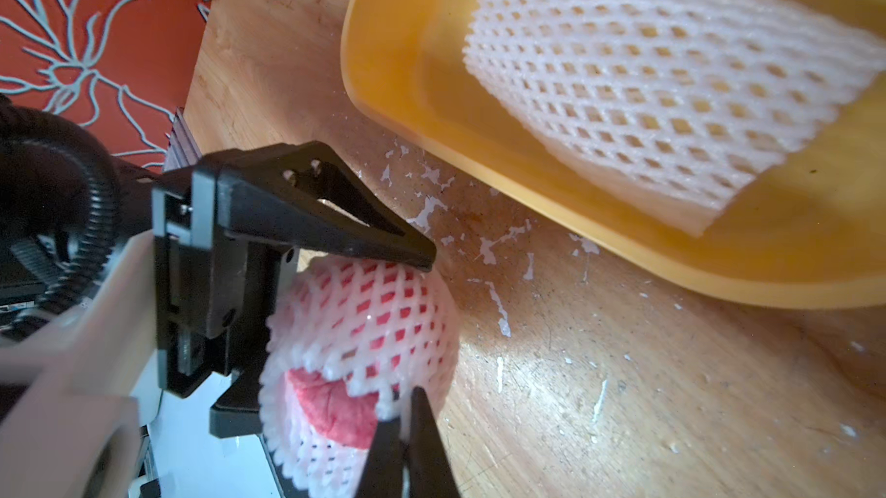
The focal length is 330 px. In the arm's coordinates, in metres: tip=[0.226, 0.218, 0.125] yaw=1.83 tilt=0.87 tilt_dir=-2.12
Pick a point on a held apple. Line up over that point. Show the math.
Held apple: pixel (334, 411)
Going straight down, the gripper lands at: (538, 339)
Error right in the picture ≈ -0.025 m
Error up in the picture ≈ -0.006 m
Picture right, in the arm's axes = (cos(yaw), sin(yaw)) = (cos(1.83), sin(1.83)) = (-0.256, 0.967)
Picture up, in the arm's axes = (-sin(yaw), cos(yaw)) = (-0.967, -0.256)
Move = error right · picture right + error up · picture up = -0.025 · (-0.256, 0.967) + (-0.006) · (-0.967, -0.256) = (0.012, -0.023) m
Goal = tip + move = (0.226, 0.218) + (0.012, -0.023) = (0.238, 0.195) m
Distance to move = √(0.012² + (-0.023)²) = 0.026 m
Already lined up (within 0.02 m)? 0.026 ≥ 0.02, so no
